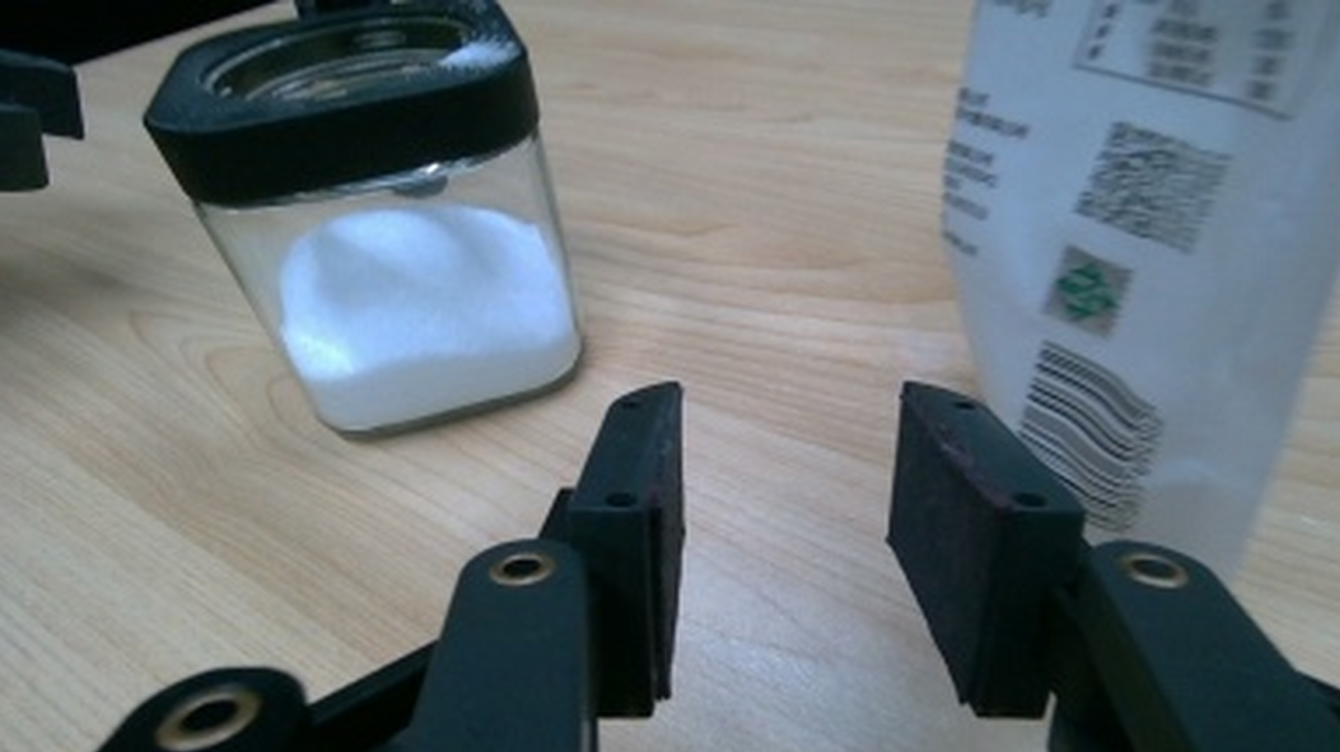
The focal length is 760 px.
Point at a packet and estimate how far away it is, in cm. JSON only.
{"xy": [1166, 138], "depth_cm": 10.9}
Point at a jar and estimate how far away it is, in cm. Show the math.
Location: (344, 124)
Edges: (223, 250), (548, 180)
Span in the image = sqrt((548 - 223)^2 + (250 - 180)^2) = 332 px
Actual span: about 6.6 cm
Depth = focal length * actual span / span in the image = 760 * 6.6 / 332 = 15.1 cm
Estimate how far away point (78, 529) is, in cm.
17.6
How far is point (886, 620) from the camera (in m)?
0.143
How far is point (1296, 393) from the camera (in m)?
0.105
